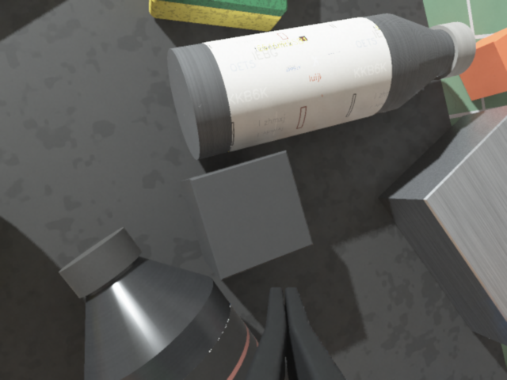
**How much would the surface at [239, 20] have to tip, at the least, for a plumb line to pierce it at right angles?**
90 deg.

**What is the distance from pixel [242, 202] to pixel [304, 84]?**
2 inches.

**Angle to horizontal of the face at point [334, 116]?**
62 deg.

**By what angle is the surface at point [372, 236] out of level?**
0 deg.

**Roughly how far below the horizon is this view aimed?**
73 deg.

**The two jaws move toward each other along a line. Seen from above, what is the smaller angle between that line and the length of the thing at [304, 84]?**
16 deg.

